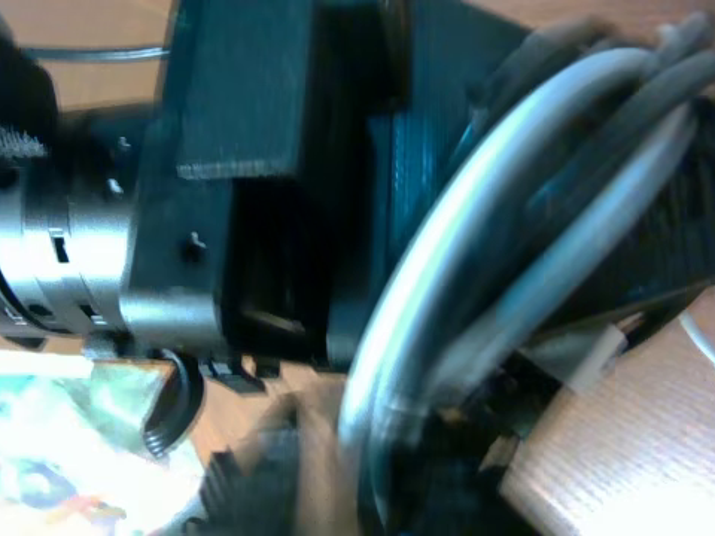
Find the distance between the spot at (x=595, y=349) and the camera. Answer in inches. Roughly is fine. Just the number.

3

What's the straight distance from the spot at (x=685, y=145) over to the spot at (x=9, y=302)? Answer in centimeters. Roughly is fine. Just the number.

12

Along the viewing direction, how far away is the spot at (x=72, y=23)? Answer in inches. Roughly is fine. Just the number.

27

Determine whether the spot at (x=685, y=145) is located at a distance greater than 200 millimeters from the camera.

no

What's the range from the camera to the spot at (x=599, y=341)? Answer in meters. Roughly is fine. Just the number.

0.08

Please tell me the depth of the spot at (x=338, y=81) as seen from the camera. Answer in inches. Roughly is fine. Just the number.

3

